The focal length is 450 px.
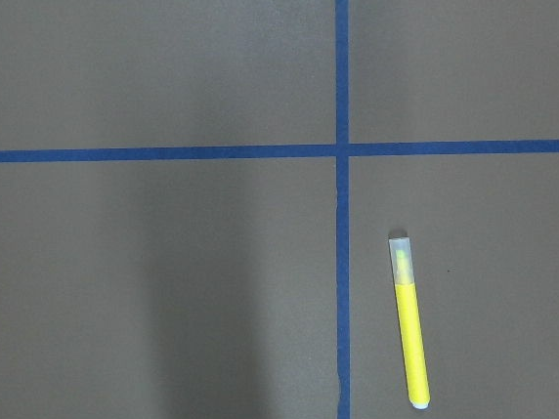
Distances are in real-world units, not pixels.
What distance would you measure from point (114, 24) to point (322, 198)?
223mm

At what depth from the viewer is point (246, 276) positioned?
0.369 meters

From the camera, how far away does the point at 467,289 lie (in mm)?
364

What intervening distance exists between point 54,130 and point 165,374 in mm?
224

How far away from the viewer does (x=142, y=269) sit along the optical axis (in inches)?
14.65

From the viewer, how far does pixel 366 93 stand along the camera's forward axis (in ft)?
1.188

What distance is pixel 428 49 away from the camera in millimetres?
360

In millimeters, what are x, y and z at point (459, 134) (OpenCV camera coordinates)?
(143, -60, 361)

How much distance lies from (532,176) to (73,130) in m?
0.373

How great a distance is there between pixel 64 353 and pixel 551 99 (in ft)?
1.467

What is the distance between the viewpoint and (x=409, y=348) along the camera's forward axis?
35.8 cm

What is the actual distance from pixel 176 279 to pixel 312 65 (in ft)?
0.678

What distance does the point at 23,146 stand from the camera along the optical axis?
1.224ft

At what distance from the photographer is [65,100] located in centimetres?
37.1

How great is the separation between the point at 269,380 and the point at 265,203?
146 millimetres

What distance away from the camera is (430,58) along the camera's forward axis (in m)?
0.360

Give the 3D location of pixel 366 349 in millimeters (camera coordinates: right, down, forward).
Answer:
(71, 113, 367)

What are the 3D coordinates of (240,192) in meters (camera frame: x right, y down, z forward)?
(-0.032, -0.014, 0.368)
